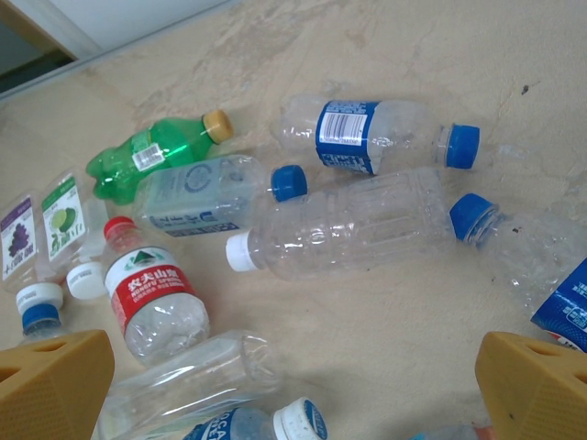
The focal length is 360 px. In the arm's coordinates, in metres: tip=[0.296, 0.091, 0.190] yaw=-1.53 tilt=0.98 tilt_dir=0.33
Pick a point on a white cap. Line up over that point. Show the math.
White cap: at (296, 422)
Spot straight below the gripper: (399, 375)
Gap right in the image ≈ -0.056 m
Gap up in the image ≈ -0.026 m
Image right, in the arm's axes = (cos(yaw), sin(yaw)) = (cos(-1.53), sin(-1.53)) = (0.041, -0.999)
Image up, in the arm's axes = (-sin(yaw), cos(yaw)) = (0.999, 0.041)
Move = gap right * image right + gap up * image up = -0.056 * (0.041, -0.999) + (-0.026) * (0.999, 0.041) = (-0.028, 0.055) m
New position = tip + move = (0.296, 0.091) + (-0.028, 0.055) = (0.268, 0.146) m
Distance to move = sqrt((-0.028)^2 + 0.055^2) = 0.062 m
Already lined up (within 0.02 m)? 0.062 >= 0.02, so no
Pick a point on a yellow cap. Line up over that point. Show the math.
Yellow cap: at (216, 123)
Spot straight below the gripper: (399, 375)
Gap right in the image ≈ -0.138 m
Gap up in the image ≈ 0.224 m
Image right, in the arm's axes = (cos(yaw), sin(yaw)) = (cos(-1.53), sin(-1.53)) = (0.041, -0.999)
Image up, in the arm's axes = (-sin(yaw), cos(yaw)) = (0.999, 0.041)
Move = gap right * image right + gap up * image up = -0.138 * (0.041, -0.999) + 0.224 * (0.999, 0.041) = (0.218, 0.147) m
New position = tip + move = (0.296, 0.091) + (0.218, 0.147) = (0.514, 0.238) m
Distance to move = sqrt(0.218^2 + 0.147^2) = 0.263 m
Already lined up (within 0.02 m)? 0.263 >= 0.02, so no
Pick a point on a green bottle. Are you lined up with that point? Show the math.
Green bottle: at (176, 142)
Spot straight below the gripper: (399, 375)
Gap right in the image ≈ -0.178 m
Gap up in the image ≈ 0.207 m
Image right, in the arm's axes = (cos(yaw), sin(yaw)) = (cos(-1.53), sin(-1.53)) = (0.041, -0.999)
Image up, in the arm's axes = (-sin(yaw), cos(yaw)) = (0.999, 0.041)
Move = gap right * image right + gap up * image up = -0.178 * (0.041, -0.999) + 0.207 * (0.999, 0.041) = (0.199, 0.186) m
New position = tip + move = (0.296, 0.091) + (0.199, 0.186) = (0.495, 0.277) m
Distance to move = sqrt(0.199^2 + 0.186^2) = 0.272 m
Lined up (within 0.02 m)? 0.272 >= 0.02, so no
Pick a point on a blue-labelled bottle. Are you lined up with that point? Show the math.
Blue-labelled bottle: at (535, 251)
Spot straight below the gripper: (399, 375)
Gap right in the image ≈ 0.085 m
Gap up in the image ≈ 0.058 m
Image right, in the arm's axes = (cos(yaw), sin(yaw)) = (cos(-1.53), sin(-1.53)) = (0.041, -0.999)
Image up, in the arm's axes = (-sin(yaw), cos(yaw)) = (0.999, 0.041)
Move = gap right * image right + gap up * image up = 0.085 * (0.041, -0.999) + 0.058 * (0.999, 0.041) = (0.061, -0.083) m
New position = tip + move = (0.296, 0.091) + (0.061, -0.083) = (0.357, 0.008) m
Distance to move = sqrt(0.061^2 + (-0.083)^2) = 0.103 m
Lined up (within 0.02 m)? 0.103 >= 0.02, so no
